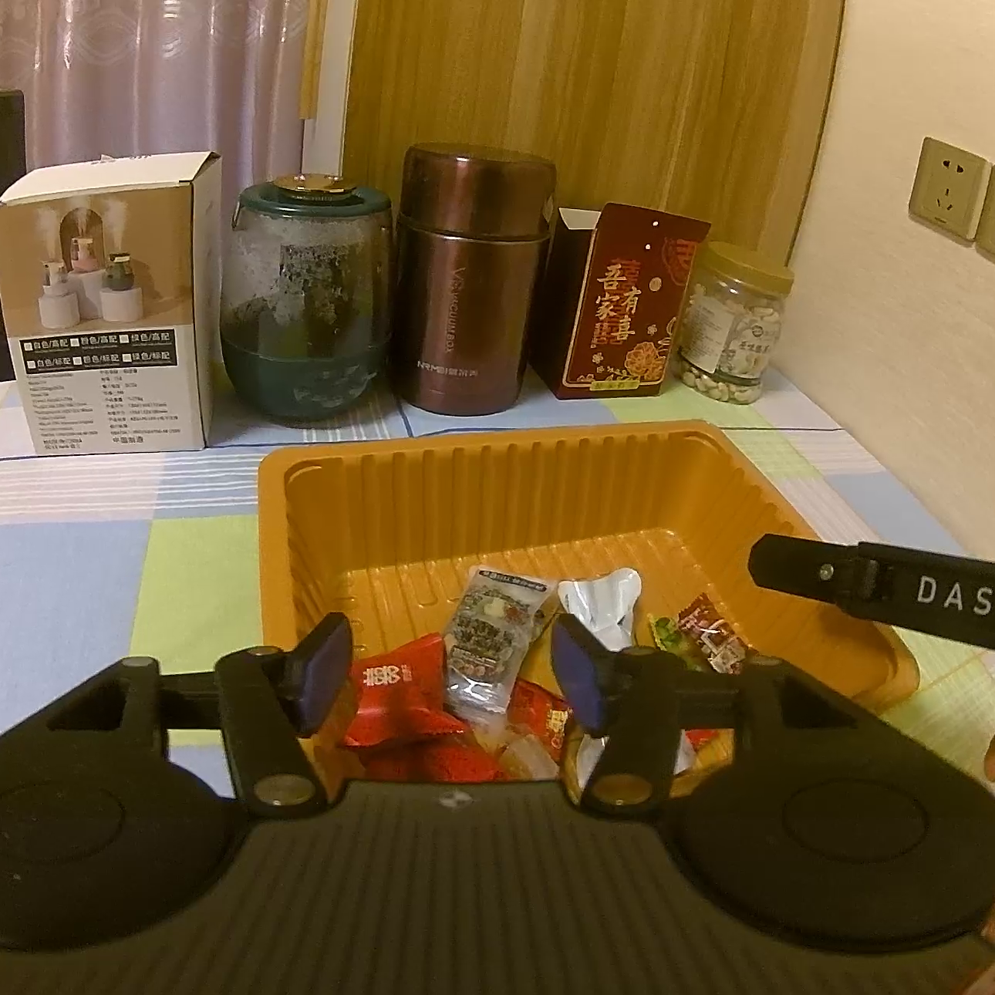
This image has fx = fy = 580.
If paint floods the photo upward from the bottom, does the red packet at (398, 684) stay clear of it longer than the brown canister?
No
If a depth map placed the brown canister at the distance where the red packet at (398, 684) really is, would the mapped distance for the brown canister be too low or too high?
Too low
